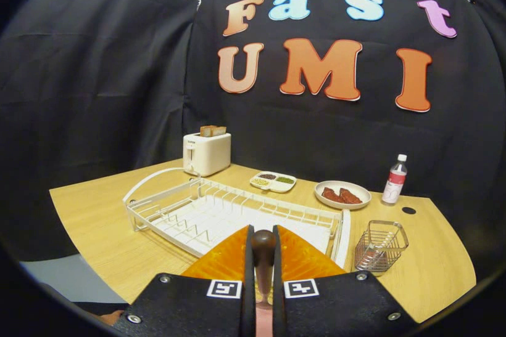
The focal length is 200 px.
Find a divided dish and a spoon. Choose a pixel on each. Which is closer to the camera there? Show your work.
Divided dish: at (273, 182), depth: about 68.7 cm
Spoon: at (263, 252), depth: about 10.6 cm
Compare the depths: 10.6 < 68.7
Closer: spoon
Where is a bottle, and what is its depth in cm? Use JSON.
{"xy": [395, 179], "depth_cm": 52.8}
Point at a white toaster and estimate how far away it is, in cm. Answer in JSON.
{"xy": [207, 153], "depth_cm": 65.8}
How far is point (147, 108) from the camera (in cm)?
93.6
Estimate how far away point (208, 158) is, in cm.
66.7
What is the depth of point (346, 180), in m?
0.761
